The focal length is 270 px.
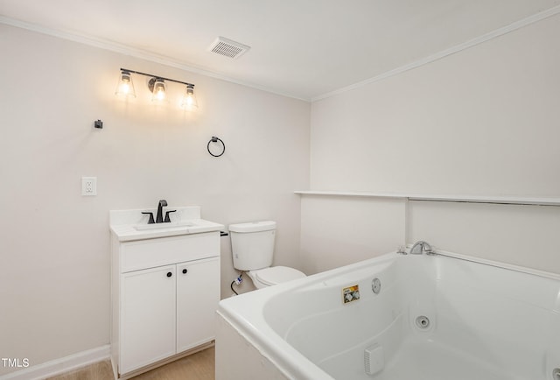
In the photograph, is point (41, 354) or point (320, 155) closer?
point (41, 354)

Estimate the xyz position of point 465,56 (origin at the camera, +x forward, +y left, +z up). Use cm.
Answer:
(174, -121, 87)

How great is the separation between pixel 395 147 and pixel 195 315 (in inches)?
76.0

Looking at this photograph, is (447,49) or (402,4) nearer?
(402,4)

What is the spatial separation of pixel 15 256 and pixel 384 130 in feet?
8.66

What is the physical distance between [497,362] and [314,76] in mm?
2229

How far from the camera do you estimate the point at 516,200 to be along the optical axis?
4.77 feet

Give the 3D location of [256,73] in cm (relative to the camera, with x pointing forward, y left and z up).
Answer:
(222, 19, 97)

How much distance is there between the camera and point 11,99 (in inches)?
59.9

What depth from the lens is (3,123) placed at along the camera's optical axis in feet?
4.93

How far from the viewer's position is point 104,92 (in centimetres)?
178

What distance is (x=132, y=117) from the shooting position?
1.88 meters

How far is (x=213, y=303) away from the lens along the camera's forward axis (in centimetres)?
184

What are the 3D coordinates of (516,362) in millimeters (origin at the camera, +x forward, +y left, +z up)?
(1310, -1163, -845)

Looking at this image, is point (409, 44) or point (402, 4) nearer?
point (402, 4)

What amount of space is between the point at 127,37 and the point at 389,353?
8.12 ft

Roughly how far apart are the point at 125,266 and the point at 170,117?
43.6 inches

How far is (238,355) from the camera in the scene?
3.18 ft

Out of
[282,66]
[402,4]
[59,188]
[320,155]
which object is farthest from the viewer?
[320,155]

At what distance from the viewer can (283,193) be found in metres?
2.70

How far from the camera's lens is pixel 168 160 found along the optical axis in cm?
201

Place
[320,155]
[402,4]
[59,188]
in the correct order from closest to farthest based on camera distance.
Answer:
[402,4] < [59,188] < [320,155]

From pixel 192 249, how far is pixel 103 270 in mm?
624
